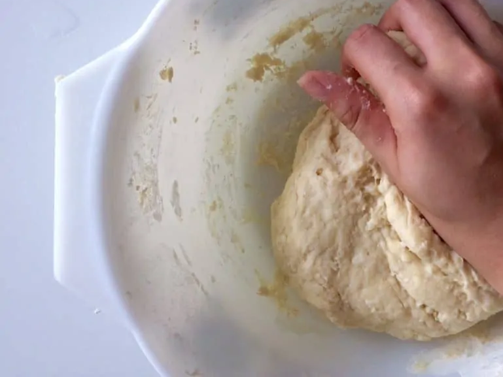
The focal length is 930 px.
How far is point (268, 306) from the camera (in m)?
0.625
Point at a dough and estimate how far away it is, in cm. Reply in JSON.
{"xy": [368, 243], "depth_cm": 62.0}
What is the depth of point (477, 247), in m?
0.559
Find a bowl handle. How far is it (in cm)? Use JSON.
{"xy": [78, 182], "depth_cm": 54.6}
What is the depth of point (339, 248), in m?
0.616
